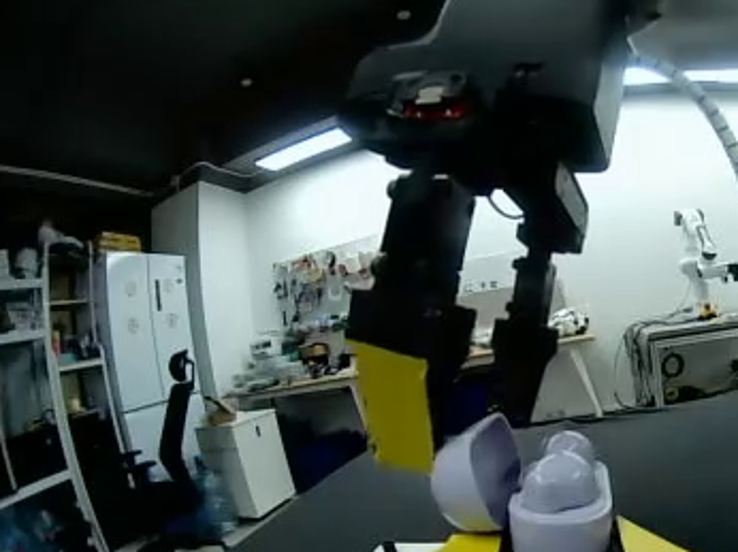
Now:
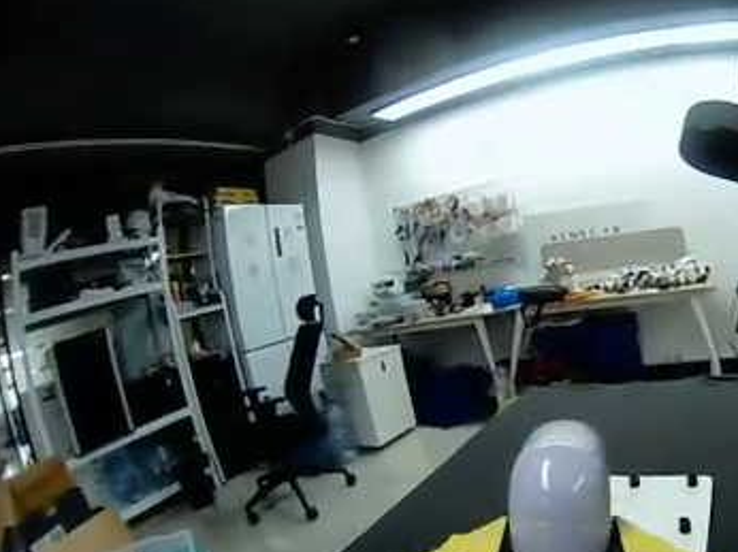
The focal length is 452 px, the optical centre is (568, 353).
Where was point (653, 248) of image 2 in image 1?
hidden
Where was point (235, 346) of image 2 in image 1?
[114, 405]
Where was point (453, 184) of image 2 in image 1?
[331, 239]
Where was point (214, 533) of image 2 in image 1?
out of view
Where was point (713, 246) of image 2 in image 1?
[590, 298]
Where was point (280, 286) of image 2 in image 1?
[159, 343]
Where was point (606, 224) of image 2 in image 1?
[483, 279]
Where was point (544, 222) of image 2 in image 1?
hidden
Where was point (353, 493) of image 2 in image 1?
out of view
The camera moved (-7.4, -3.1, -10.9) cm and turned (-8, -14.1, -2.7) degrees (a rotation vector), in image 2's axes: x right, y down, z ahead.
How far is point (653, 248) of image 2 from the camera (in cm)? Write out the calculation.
In image 1: hidden, so can't triangulate
Depth by eye: about 305.3 cm
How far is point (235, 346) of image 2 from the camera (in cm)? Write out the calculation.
In image 1: (114, 405)
Lens distortion: too large to triangulate
Depth by eye: about 252.9 cm
